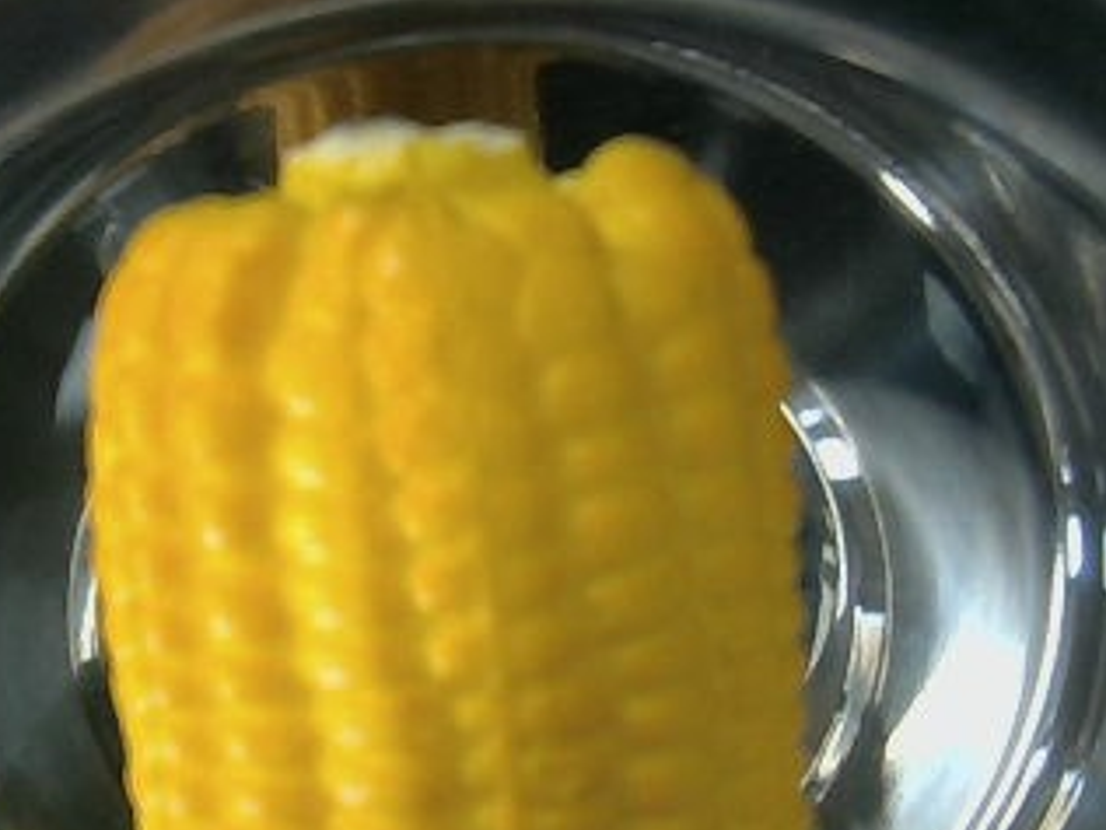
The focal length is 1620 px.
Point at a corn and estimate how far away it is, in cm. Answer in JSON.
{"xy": [439, 457], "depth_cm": 11.0}
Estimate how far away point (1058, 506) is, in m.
0.24
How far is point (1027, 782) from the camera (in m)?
0.26
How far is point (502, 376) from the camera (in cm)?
11.0
